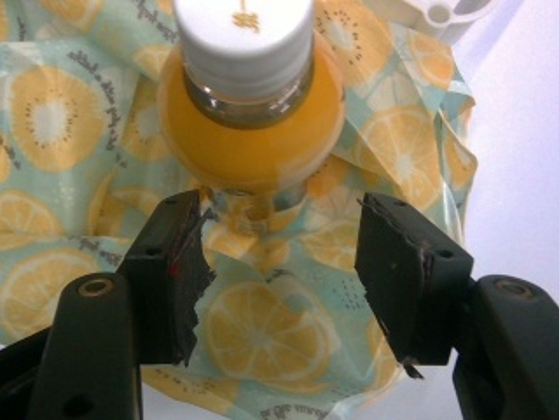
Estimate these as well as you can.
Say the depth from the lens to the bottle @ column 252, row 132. The bottle @ column 252, row 132 sits about 0.10 m away.
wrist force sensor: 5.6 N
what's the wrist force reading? The wrist force sensor reads 5.6 N.
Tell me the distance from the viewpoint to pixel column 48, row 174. It's 0.17 m away.
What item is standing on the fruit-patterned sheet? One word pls Bottle
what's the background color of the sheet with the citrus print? It's a pale blue-green.
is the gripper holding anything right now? No, jaws are open and empty
